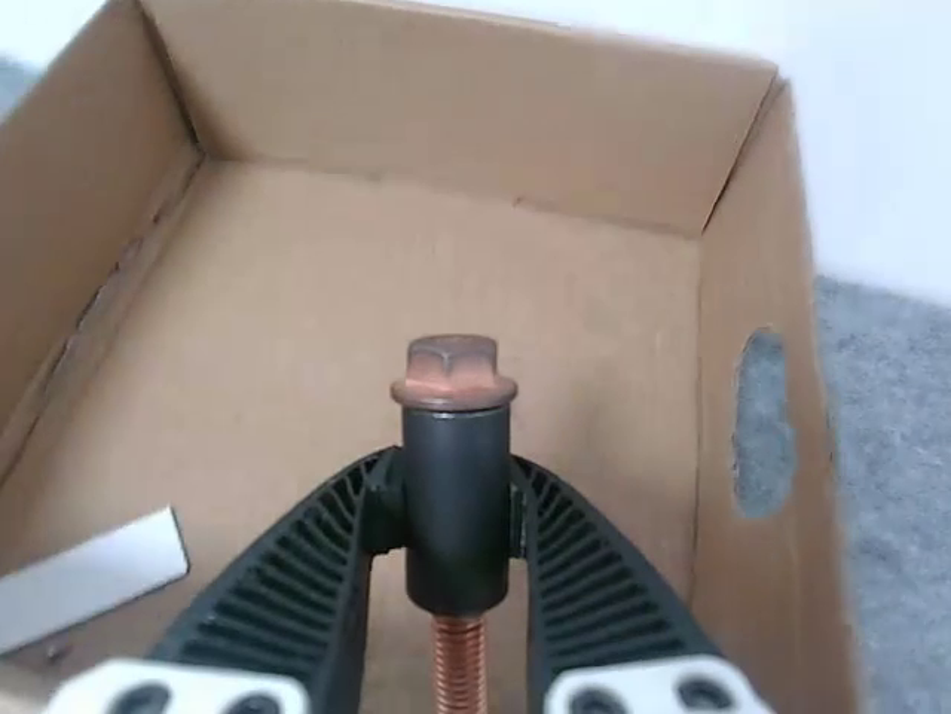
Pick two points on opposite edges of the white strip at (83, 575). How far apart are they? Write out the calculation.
Real size ≈ 1.9 cm
Edges: (72, 549), (101, 615)
Apparent size = √((101 - 72)² + (615 - 549)²) = 72 px
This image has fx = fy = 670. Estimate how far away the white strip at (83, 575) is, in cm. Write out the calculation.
Depth = focal length · real size / apparent size = 670 · 1.9 / 72 = 17.7 cm
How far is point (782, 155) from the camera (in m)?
0.179
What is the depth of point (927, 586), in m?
0.183
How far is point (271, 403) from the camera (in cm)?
19.5
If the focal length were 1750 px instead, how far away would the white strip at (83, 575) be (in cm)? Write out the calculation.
Depth = focal length · real size / apparent size = 1750 · 1.9 / 72 = 46.2 cm
